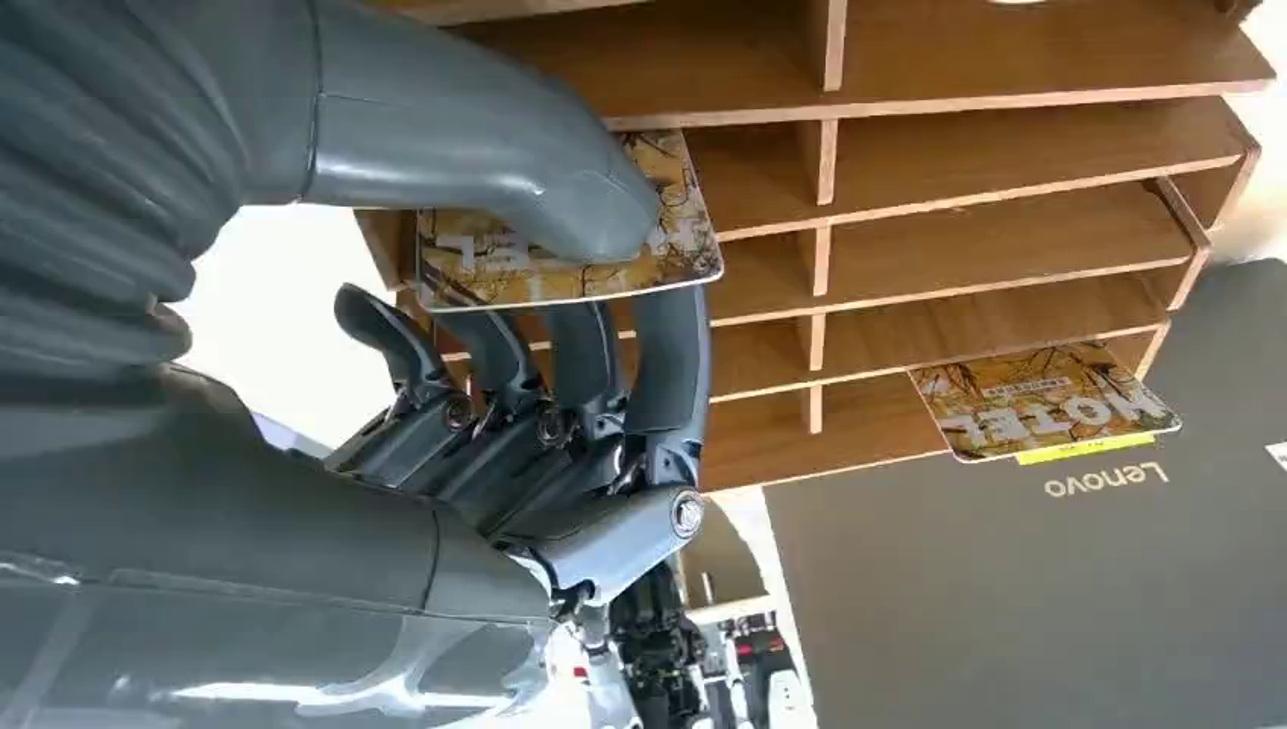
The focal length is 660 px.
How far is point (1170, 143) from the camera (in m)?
0.157
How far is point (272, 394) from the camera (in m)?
0.402
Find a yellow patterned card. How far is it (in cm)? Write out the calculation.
Pixel: (1052, 395)
Edges: (934, 417), (1140, 384)
Apparent size = √((1140 − 934)² + (417 − 384)²) = 209 px
Physical size ≈ 5.4 cm
Depth = focal length × physical size ÷ apparent size = 660 × 5.4 ÷ 209 = 17.1 cm
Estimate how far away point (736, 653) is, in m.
4.136
